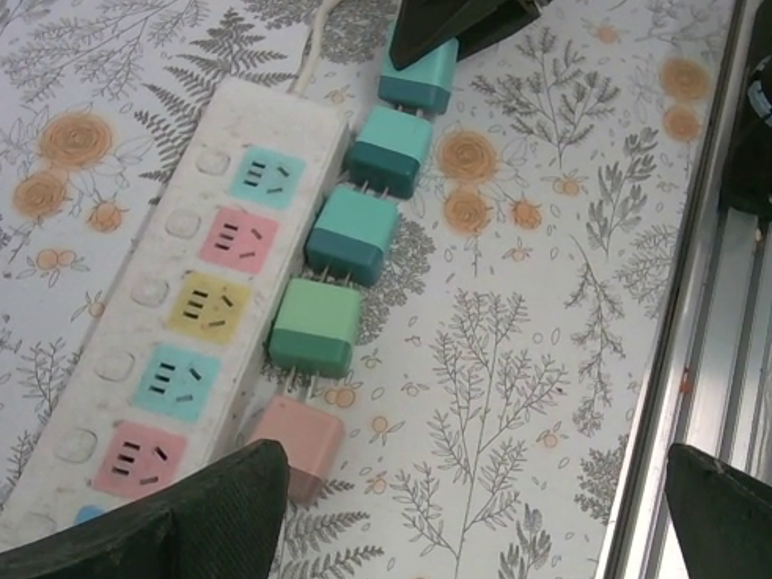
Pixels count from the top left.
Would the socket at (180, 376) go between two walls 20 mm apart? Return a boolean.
false
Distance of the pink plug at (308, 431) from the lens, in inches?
About 12.2 in.
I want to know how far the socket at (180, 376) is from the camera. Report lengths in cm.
30.5 cm or so.
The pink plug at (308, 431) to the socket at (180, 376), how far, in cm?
It's about 6.9 cm.
